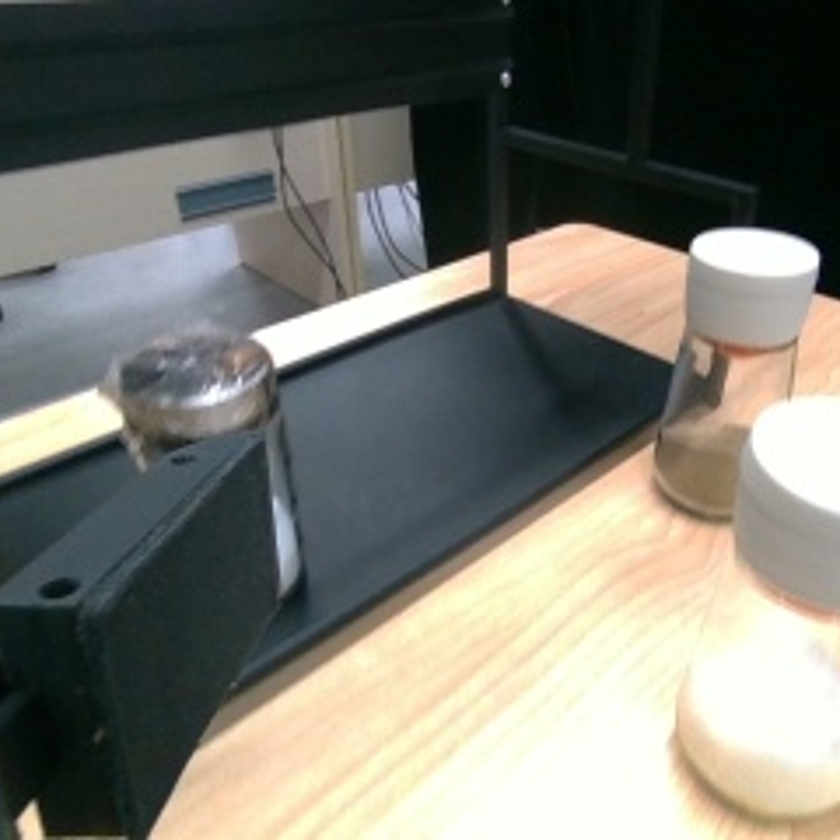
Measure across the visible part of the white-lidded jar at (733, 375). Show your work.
True span ≈ 14.4 cm
Endpoints: (708, 517), (760, 228)
Span in the image = sqrt((760 - 708)^2 + (517 - 228)^2) = 294 px
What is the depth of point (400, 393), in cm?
46.9
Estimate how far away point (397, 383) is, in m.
0.480
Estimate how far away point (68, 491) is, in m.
0.384
